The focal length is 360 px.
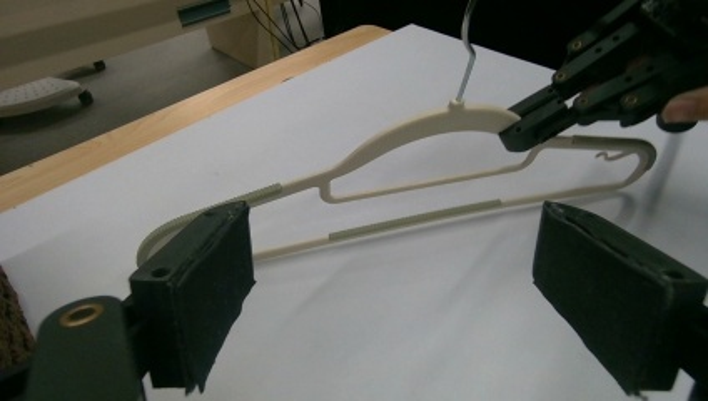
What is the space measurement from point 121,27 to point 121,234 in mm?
1235

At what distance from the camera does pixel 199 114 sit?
470 millimetres

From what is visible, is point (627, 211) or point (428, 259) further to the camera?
point (627, 211)

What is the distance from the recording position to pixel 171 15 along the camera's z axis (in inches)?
51.01

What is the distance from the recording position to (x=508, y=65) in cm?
51.0

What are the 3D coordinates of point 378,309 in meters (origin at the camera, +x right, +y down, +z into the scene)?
(0.017, 0.077, 0.255)

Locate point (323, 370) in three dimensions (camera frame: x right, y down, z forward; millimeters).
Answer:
(-20, 107, 228)

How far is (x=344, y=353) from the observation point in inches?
9.24

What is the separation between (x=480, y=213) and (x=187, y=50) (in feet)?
6.877

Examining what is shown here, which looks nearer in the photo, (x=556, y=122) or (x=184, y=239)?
(x=184, y=239)

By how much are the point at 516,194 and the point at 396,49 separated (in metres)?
0.326

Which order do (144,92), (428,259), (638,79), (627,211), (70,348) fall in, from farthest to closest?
(144,92), (627,211), (428,259), (638,79), (70,348)

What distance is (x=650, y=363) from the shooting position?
64mm

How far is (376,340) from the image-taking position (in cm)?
24.1

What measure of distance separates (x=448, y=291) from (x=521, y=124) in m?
0.126

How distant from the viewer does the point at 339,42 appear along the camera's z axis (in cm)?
61.8

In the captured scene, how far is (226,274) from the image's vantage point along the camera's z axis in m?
0.083
